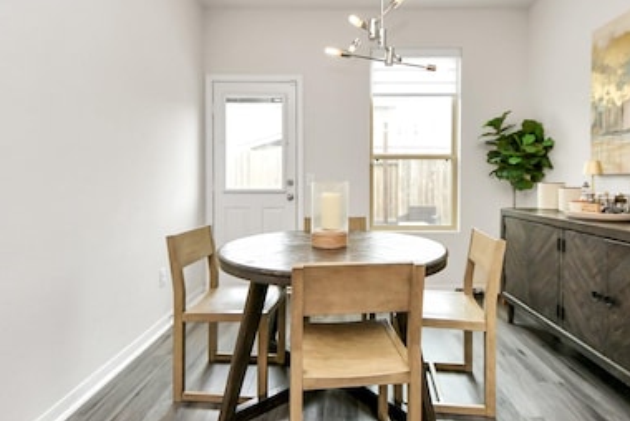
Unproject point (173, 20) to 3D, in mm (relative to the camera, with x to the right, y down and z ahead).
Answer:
(-1110, -1514, 3528)

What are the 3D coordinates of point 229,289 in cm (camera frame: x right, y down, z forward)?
(-48, 44, 264)

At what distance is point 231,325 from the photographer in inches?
139

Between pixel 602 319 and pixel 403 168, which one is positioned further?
pixel 403 168

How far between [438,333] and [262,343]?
5.13 ft

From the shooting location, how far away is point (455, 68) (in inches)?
167

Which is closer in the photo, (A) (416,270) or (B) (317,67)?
(A) (416,270)

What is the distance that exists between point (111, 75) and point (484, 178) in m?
3.29

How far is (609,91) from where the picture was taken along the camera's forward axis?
9.41ft

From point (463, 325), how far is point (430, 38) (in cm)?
310

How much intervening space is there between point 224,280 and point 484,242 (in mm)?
3011

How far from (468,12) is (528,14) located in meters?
0.58

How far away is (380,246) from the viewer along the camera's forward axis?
224 cm

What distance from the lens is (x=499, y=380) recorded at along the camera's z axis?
2480mm

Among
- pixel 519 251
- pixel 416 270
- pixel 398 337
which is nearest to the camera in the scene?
pixel 416 270

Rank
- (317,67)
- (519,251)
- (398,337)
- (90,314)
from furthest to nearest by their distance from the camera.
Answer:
(317,67), (519,251), (90,314), (398,337)

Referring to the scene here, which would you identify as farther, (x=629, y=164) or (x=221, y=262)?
(x=629, y=164)

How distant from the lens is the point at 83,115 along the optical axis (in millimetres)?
2348

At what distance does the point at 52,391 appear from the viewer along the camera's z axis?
7.06 feet

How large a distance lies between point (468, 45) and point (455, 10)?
0.36 metres

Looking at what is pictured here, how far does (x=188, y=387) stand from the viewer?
2.50 meters

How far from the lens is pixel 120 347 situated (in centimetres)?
280

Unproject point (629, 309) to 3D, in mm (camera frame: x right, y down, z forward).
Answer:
(1475, 457, 2032)
